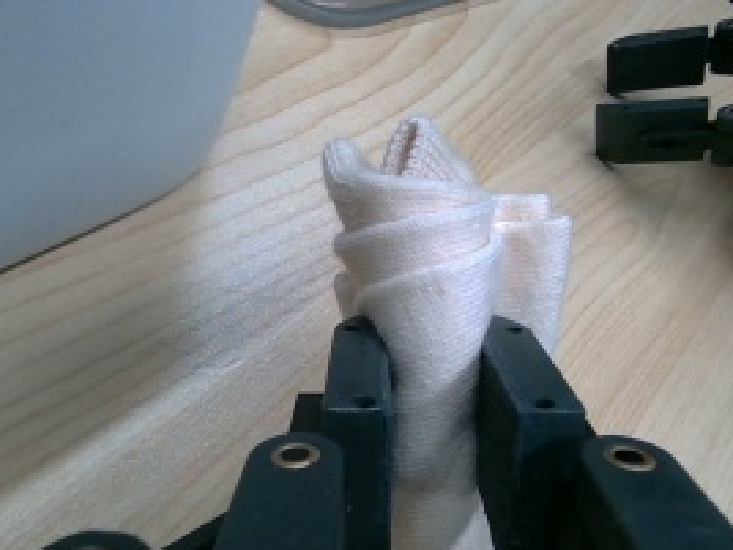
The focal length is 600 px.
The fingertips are 1.5 inches off the table.
